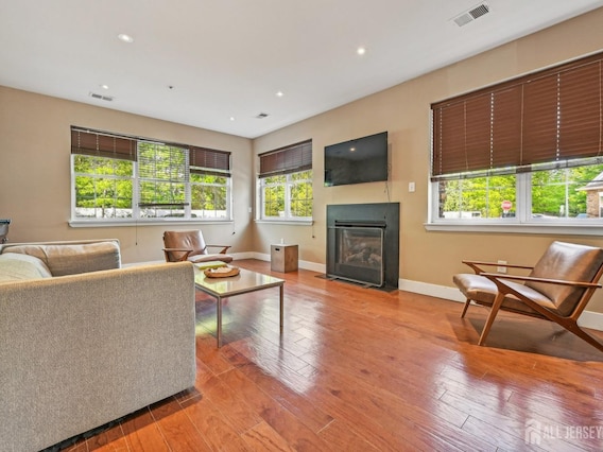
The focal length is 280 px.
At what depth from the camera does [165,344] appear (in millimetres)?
1458

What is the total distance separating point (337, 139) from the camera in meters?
4.72

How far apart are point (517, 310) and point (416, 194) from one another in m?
1.86

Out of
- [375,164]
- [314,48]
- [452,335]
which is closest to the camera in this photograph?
[452,335]

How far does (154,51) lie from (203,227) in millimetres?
3398

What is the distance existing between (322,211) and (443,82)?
2534 millimetres

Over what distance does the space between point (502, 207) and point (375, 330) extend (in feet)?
6.63

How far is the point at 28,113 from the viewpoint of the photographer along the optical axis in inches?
159

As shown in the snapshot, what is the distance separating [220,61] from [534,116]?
3.39 m

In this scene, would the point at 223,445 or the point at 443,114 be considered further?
the point at 443,114

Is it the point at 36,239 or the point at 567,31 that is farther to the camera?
the point at 36,239

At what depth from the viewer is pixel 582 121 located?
103 inches

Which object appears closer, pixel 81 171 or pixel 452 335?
pixel 452 335

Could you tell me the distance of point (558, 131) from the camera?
272cm

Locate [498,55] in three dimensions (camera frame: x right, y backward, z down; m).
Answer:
(2.09, -3.06, -1.81)

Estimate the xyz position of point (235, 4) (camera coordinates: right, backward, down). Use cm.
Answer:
(-56, -241, -188)

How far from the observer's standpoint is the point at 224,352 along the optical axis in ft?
6.90

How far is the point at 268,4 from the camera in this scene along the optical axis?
2407mm

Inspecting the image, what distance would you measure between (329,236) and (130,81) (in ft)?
11.9

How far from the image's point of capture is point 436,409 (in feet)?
5.00

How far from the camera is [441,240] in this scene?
353cm

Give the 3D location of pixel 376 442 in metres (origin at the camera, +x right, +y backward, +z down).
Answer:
(0.34, -1.29, 0.98)

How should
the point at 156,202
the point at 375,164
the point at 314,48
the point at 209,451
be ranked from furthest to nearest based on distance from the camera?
the point at 156,202 > the point at 375,164 > the point at 314,48 > the point at 209,451
